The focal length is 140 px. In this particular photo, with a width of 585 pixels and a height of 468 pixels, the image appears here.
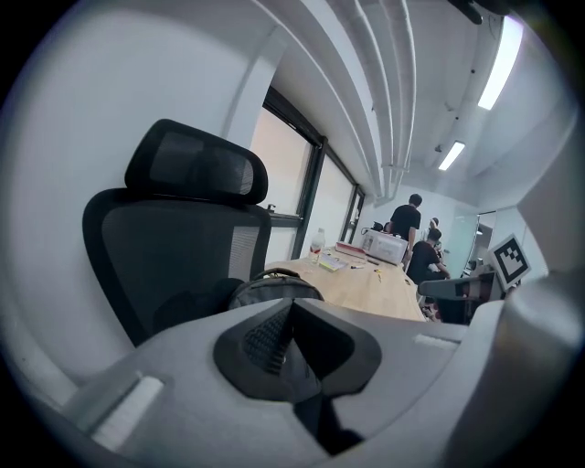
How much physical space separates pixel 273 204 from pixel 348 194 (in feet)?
6.581

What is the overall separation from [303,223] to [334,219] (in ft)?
3.415

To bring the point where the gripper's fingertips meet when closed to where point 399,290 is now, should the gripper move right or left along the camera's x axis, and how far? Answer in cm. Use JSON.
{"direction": "right", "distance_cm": 62.8}

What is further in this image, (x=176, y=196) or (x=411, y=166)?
(x=411, y=166)

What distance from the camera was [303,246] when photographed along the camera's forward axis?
1.594m

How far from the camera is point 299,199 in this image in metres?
1.336

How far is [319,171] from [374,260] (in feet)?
3.339

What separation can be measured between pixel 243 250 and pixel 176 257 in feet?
0.669

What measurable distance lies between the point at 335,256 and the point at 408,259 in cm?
145.3

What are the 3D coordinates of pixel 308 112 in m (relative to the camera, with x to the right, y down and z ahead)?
(0.132, -0.969, 0.903)

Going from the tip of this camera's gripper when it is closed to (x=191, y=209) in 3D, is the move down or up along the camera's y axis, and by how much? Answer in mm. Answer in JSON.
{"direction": "up", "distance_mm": 109}

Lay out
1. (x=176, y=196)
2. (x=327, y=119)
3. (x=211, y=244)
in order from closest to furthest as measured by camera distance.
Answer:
(x=176, y=196) < (x=211, y=244) < (x=327, y=119)

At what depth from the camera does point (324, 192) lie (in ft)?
5.542

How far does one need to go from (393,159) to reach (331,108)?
4.781ft

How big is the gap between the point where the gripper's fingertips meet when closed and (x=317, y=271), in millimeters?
626

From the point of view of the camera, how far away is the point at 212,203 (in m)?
0.341

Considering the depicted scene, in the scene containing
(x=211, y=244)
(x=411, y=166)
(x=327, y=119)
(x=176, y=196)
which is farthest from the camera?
(x=411, y=166)

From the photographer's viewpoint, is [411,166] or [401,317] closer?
[401,317]

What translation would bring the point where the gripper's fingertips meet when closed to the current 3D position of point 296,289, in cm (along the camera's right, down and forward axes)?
(0.6, 12.1, 29.6)

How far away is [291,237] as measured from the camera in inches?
54.25

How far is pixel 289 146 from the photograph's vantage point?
1.001m

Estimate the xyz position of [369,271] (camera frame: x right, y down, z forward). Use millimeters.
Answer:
(535, 271, 859)

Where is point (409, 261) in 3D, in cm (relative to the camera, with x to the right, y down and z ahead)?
(173.0, 43.3, 166.2)

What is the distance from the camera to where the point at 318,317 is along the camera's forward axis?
0.074 m

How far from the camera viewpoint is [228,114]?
0.340m

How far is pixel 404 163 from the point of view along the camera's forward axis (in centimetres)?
151.4

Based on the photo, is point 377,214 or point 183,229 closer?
point 183,229
